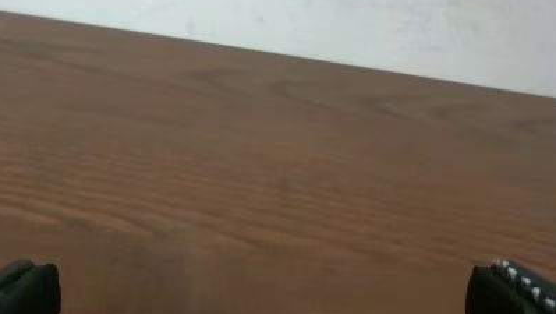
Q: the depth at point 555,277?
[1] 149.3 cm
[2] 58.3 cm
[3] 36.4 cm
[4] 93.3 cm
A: 3
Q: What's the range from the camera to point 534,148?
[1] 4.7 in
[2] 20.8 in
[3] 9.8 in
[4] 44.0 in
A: 2
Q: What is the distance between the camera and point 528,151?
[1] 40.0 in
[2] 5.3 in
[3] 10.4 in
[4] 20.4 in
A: 4
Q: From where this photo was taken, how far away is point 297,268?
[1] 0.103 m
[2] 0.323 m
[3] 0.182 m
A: 2
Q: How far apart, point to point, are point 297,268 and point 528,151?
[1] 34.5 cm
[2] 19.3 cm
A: 1
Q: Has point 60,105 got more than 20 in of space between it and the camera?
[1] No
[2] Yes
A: 1
